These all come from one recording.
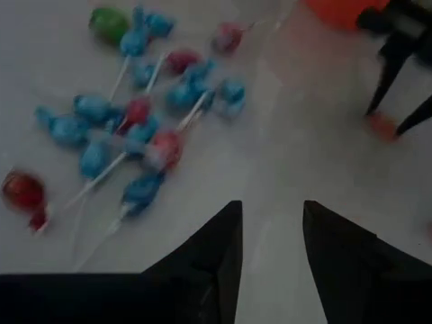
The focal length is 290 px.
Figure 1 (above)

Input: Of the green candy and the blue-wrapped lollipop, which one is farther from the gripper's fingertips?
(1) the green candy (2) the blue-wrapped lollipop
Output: 1
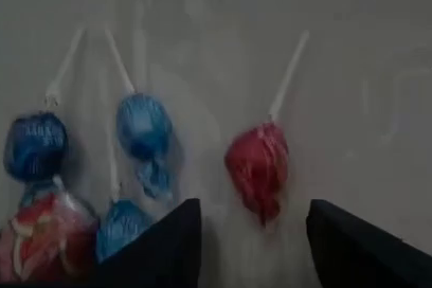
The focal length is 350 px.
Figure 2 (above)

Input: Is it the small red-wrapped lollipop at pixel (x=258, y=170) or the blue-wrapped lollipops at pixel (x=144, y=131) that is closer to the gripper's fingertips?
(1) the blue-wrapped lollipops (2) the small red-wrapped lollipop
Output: 2
